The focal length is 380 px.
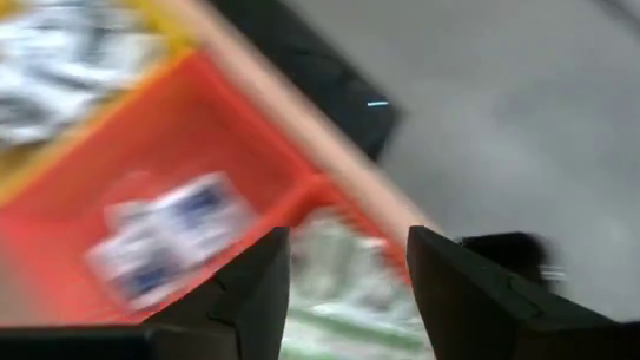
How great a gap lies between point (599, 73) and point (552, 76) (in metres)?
0.159

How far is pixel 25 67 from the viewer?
21.6 centimetres

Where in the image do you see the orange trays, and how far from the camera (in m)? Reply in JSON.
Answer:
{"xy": [205, 139], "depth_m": 0.261}

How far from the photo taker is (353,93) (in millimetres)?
635

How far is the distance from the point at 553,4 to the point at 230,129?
1.428m

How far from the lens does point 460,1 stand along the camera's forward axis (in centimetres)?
125.7

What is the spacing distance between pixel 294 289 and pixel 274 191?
7.4cm

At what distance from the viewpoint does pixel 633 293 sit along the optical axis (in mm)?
1075

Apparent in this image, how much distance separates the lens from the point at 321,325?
19.7 centimetres

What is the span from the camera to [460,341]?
77mm

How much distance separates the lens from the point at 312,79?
2.070 ft

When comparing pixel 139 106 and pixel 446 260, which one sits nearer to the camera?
pixel 446 260

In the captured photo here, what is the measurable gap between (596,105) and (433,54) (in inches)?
21.10

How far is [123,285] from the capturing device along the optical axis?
23.2 centimetres

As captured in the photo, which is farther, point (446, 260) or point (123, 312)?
point (123, 312)

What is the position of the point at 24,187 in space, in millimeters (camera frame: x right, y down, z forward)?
(-159, 4, 201)

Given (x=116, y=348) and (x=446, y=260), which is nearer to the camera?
(x=116, y=348)

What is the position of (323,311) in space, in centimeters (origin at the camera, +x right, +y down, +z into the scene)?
(0.2, 6.7, 19.8)
